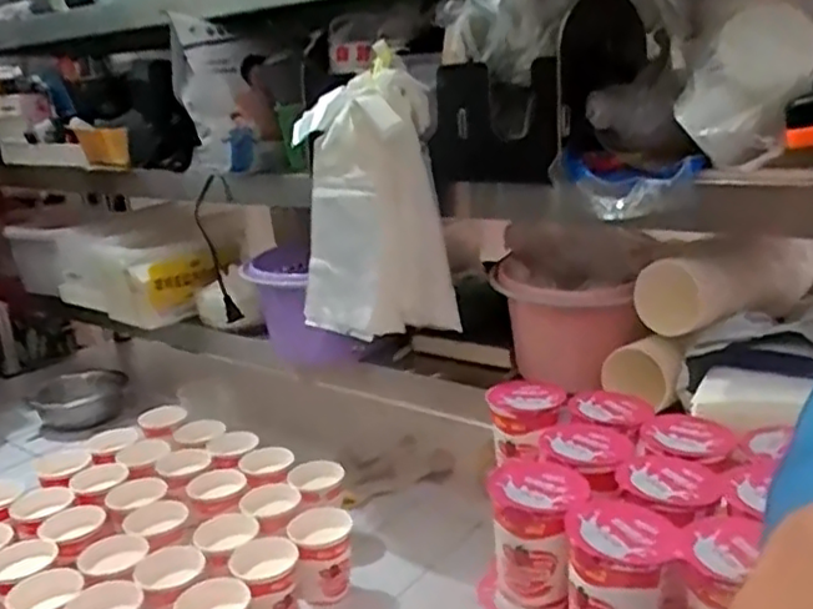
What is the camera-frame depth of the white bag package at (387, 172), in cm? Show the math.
Opposite edges: (380, 39), (421, 328)
Actual span across the view ≈ 30.0 cm
Span in pixels = sqrt((421 - 380)^2 + (328 - 39)^2) = 292 px
Focal length ≈ 760 px
Distance from the camera = focal length * actual span / span in pixels = 760 * 30.0 / 292 = 78.1 cm
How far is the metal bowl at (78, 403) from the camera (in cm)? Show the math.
Opposite edges: (27, 401), (128, 382)
Actual span across the view ≈ 18.0 cm
Span in pixels = sqrt((128 - 27)^2 + (401 - 382)^2) = 103 px
Distance from the camera = focal length * actual span / span in pixels = 760 * 18.0 / 103 = 132.8 cm
